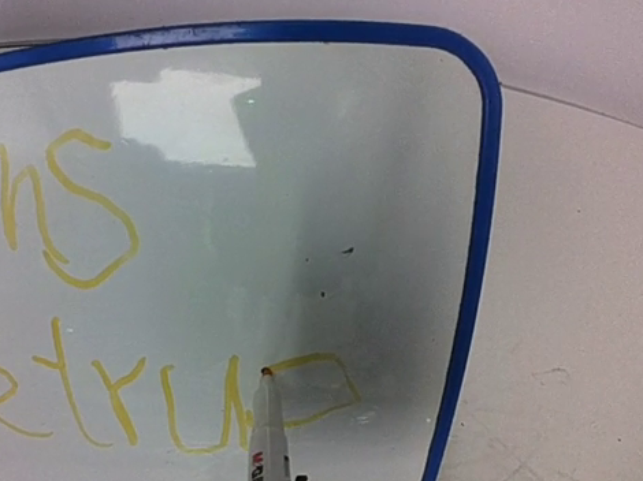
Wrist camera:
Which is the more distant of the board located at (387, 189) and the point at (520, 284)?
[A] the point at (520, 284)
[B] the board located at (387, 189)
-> A
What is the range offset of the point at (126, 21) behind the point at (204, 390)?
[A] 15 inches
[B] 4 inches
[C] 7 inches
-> A
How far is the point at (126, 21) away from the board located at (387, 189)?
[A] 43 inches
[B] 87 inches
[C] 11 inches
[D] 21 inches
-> D
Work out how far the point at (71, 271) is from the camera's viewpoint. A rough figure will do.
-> 5 inches
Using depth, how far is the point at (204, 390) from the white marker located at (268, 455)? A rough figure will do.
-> 2 inches
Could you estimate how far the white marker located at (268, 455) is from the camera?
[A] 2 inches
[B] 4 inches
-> B
